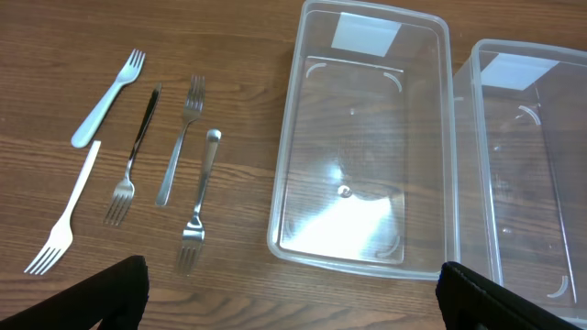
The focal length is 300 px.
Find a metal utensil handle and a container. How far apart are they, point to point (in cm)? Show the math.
Metal utensil handle: at (213, 137), depth ≈ 40.4 cm
Container: at (363, 214), depth ≈ 38.6 cm
Difference across the image ≈ 22.5 cm
Depth difference = 40.4 − 38.6 = 1.8 cm
Distance = √(difference across the image² + depth difference²) = √(22.5² + 1.8²) = 22.6 cm
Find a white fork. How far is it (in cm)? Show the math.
Location: (129, 72)
Edges: (76, 147), (143, 52)
Span in pixels = √((143 − 76)² + (147 − 52)²) = 116 px
Real span ≈ 16.3 cm
Distance = focal length × real span / span in pixels = 300 × 16.3 / 116 = 42.2 cm
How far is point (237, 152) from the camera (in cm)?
39.9
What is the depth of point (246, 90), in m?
0.43
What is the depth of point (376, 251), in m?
0.37
